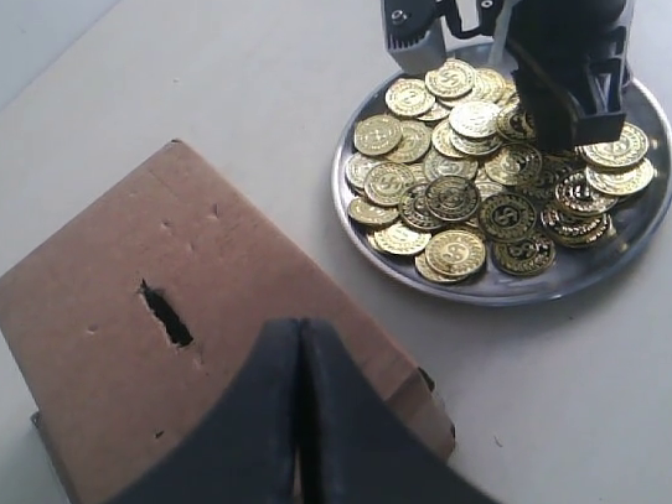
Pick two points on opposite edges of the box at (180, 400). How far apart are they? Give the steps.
Physical size ≈ 13.7 cm
Opposite edges: (67, 490), (331, 281)
Size in the image = √((331 − 67)² + (490 − 281)²) = 337 px
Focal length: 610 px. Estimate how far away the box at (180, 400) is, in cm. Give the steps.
Distance from the camera = focal length × physical size / size in the image = 610 × 13.7 / 337 = 24.8 cm
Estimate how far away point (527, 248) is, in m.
0.353
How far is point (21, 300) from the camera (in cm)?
31.1
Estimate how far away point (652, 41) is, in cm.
41.0
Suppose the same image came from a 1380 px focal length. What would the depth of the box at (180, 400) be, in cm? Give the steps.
Distance from the camera = focal length × physical size / size in the image = 1380 × 13.7 / 337 = 56.1 cm
